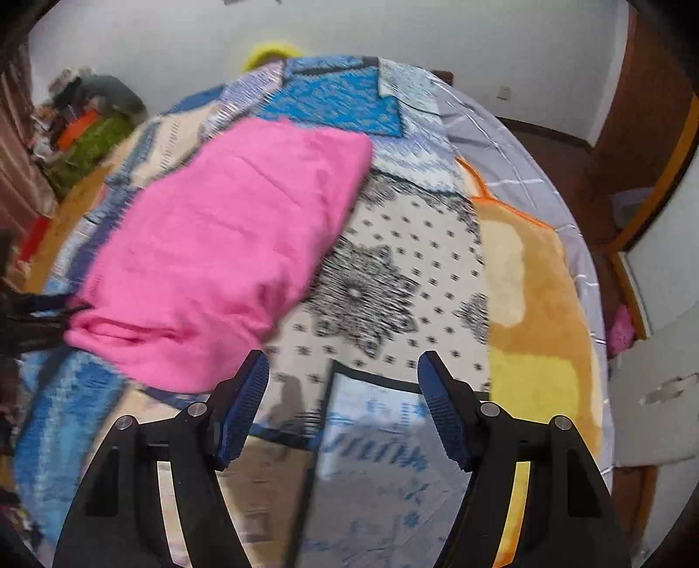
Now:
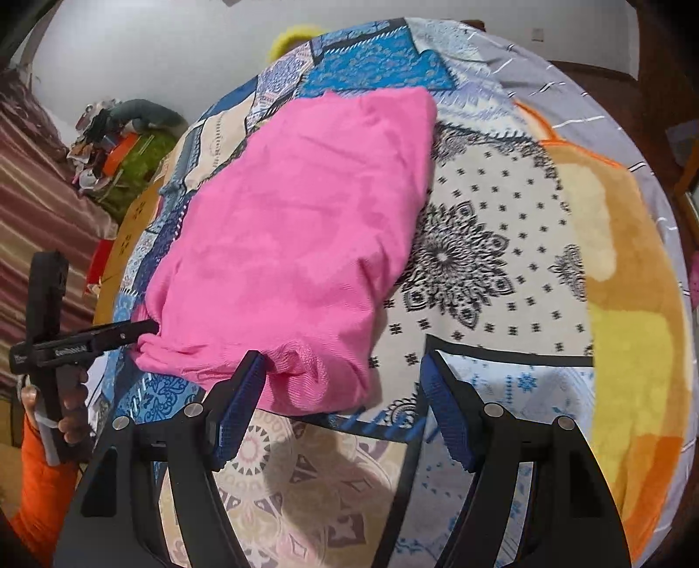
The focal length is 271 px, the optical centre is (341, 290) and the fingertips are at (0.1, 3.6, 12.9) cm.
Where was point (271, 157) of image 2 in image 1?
[210, 171]
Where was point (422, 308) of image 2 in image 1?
[327, 335]
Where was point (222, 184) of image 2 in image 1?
[163, 186]
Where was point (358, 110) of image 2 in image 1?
[302, 144]
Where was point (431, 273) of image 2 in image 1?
[340, 305]
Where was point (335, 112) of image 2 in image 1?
[280, 141]
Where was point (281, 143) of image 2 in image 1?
[223, 160]
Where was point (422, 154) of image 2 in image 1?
[344, 197]
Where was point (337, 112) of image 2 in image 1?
[282, 141]
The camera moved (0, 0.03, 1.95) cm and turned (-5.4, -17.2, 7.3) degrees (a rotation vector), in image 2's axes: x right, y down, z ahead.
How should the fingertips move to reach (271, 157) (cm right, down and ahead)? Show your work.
Same point in image 1: (210, 171)
Lens distortion: too large to triangulate
Estimated depth ≈ 22.9 cm
Right of the camera ≈ -6.7 cm
Down from the camera ≈ -12.6 cm
From the fingertips = (right, down, depth) - fingertips = (-6.7, -12.6, 22.9) - (0.1, 3.6, 12.9) = (-6.8, -16.2, 10.0) cm
Is that point where the fingertips would close? no
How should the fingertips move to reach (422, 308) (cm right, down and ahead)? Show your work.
Same point in image 1: (327, 335)
Lens distortion: small
Corrected for the turn = (327, 335) rotated by (5.4, 17.2, -7.3) degrees = (414, 306)
Disparity in x = 414 - 422 = -8 px, too small to triangulate
Estimated depth ≈ 15.2 cm
Right of the camera ≈ 4.7 cm
Down from the camera ≈ 1.1 cm
From the fingertips = (right, down, depth) - fingertips = (4.7, 1.1, 15.2) - (0.1, 3.6, 12.9) = (4.6, -2.5, 2.3) cm
Is that point where the fingertips would close? no
